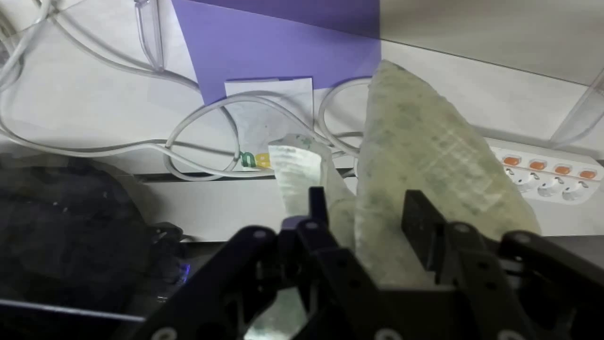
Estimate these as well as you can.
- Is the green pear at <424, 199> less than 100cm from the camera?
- I can't tell, because I don't see any green pear.
- Locate a purple sheet and estimate the distance from the camera (centimetres).
- <283, 47>, 46.7cm
- I'm wondering how far the white packet at <255, 128> is from the spot at pixel <34, 255>. In centimetres, please.
- Looks like 39.5cm.
